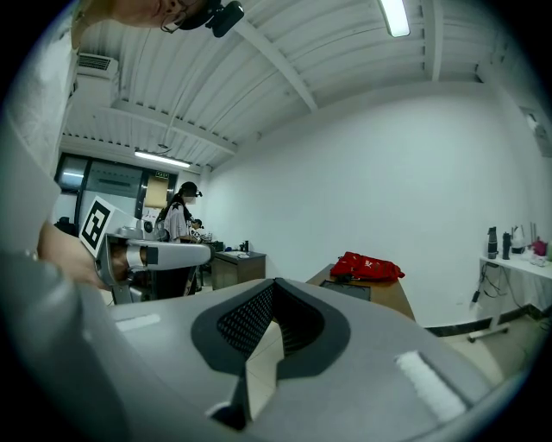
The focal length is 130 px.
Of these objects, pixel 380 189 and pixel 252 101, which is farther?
pixel 252 101

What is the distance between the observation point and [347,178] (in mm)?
1224

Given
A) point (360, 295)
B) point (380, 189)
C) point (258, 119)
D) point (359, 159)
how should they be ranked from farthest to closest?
point (258, 119) > point (359, 159) > point (380, 189) > point (360, 295)

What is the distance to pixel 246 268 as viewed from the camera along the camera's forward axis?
156.9 cm

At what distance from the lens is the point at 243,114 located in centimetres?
175.8

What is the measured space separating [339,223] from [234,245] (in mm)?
1884

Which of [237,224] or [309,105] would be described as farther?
[237,224]

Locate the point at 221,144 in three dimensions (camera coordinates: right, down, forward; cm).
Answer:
(-112.9, -149.0, 232.4)

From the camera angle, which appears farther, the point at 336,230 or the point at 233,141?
the point at 233,141

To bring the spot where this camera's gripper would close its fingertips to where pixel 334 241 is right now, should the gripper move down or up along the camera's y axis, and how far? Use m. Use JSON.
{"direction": "down", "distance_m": 0.186}

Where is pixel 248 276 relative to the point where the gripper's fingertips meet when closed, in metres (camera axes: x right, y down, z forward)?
(-0.359, 0.710, 1.489)

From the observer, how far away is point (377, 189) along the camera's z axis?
1.033 metres

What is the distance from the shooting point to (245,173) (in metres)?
2.326

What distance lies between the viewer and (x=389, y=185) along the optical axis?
963 millimetres

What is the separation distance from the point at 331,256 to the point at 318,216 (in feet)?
1.497

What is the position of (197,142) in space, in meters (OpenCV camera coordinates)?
(-1.729, -1.667, 2.364)

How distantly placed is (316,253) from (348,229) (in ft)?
1.413

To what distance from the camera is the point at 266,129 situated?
209.0 centimetres

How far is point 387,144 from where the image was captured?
95.8cm

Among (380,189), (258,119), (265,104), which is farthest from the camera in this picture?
(258,119)

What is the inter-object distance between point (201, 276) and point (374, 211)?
9.509 feet

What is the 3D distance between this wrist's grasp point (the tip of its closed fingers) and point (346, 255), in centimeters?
111.6

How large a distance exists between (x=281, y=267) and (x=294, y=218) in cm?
66.3

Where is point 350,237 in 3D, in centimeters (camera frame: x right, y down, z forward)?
(72.0, 19.3, 116.9)

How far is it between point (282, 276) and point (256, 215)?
0.992 metres

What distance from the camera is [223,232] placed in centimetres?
264.1

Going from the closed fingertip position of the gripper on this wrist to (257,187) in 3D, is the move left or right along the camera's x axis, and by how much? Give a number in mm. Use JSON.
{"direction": "left", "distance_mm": 309}
